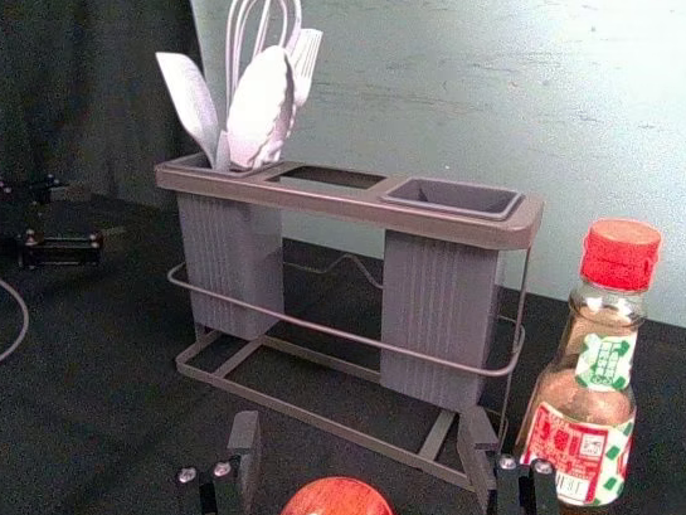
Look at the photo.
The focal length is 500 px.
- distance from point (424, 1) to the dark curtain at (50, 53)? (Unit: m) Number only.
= 0.584
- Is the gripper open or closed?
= The gripper is open, with its two fingers spread apart.
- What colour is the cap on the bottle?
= The bottle's cap is red.
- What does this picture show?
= A grey utensil rack with pale kitchen utensils in one of its holders stands on a dark surface, with a red-capped bottle to its right and a rounded red object between the gripper's fingers at the bottom.
